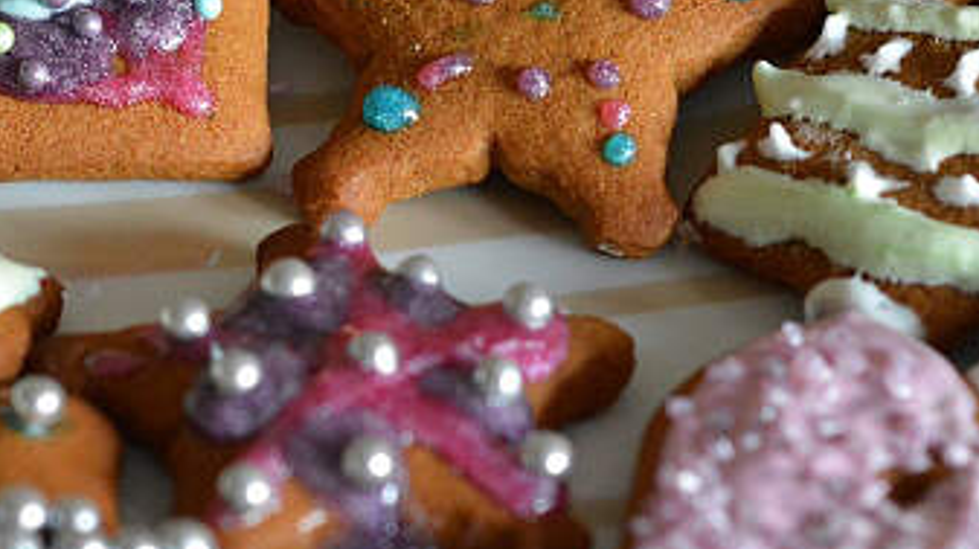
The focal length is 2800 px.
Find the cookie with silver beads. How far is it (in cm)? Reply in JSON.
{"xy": [361, 413], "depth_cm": 30.4}
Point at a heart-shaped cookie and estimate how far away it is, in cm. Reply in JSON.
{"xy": [59, 7], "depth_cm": 35.0}
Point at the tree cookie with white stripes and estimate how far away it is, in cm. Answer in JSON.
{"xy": [957, 106], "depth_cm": 33.1}
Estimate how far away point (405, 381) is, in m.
0.307
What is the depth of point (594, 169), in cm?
33.9
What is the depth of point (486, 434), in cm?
30.5
